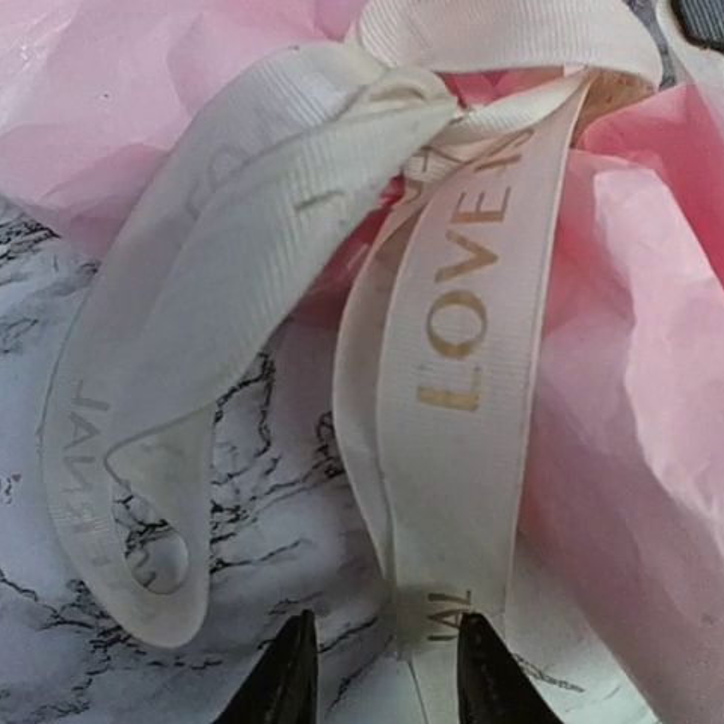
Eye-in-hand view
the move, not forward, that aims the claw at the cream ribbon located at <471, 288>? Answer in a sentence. Move 1.2 centimeters to the right and 6.8 centimeters up to align with the cream ribbon located at <471, 288>.
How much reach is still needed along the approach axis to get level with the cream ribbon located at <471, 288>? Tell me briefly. About 0.7 centimeters, forward only.
